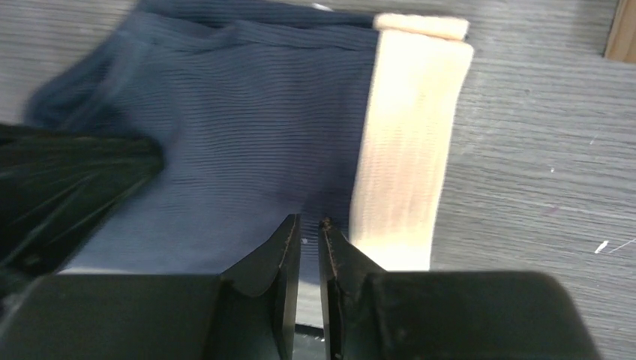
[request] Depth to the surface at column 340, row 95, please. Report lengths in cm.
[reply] 14.9
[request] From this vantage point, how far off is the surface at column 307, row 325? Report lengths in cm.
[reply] 22.4
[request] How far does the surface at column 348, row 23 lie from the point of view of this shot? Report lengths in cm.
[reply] 14.0
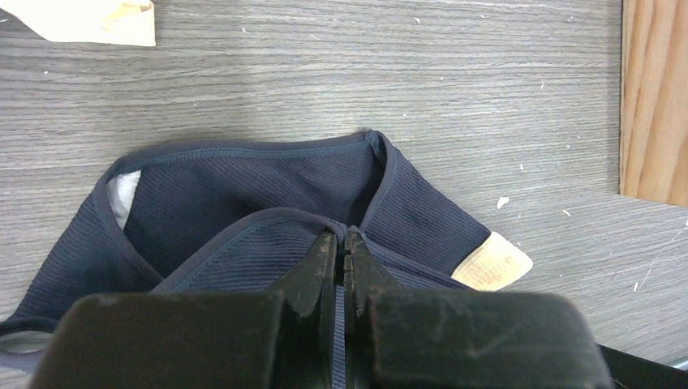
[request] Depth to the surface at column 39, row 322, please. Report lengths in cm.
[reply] 15.2
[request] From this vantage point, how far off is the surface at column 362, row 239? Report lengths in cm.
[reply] 12.8
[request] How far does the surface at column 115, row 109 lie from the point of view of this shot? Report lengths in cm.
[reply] 15.5
